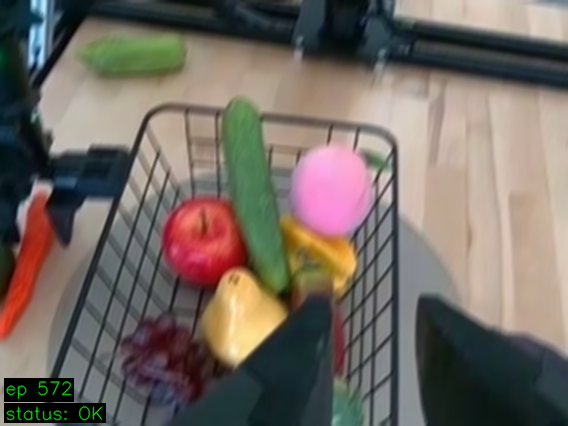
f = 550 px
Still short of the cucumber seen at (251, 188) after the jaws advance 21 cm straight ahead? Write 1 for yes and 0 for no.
1

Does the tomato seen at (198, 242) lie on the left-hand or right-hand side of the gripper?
Left, judging by the image.

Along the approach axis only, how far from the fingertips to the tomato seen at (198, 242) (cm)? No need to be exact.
Around 35 cm forward.

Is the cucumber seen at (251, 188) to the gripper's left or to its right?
My answer: left.

